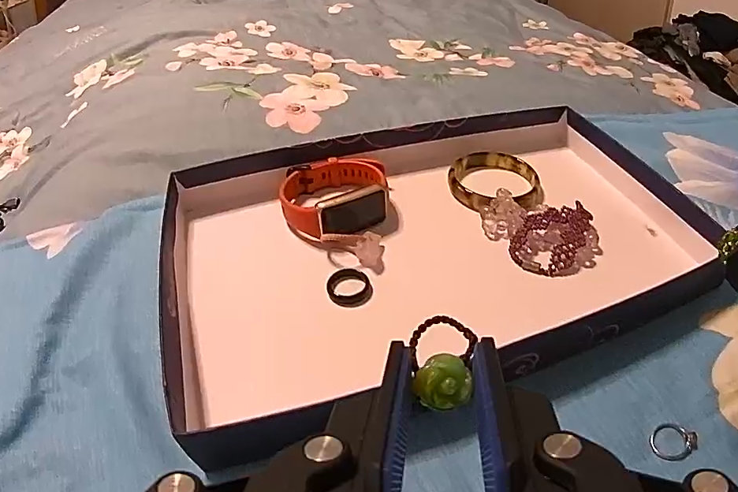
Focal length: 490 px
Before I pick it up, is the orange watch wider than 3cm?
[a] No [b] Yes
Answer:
[b] Yes
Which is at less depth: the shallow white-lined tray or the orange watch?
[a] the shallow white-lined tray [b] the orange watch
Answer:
[a] the shallow white-lined tray
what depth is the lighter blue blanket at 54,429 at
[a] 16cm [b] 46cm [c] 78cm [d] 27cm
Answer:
[a] 16cm
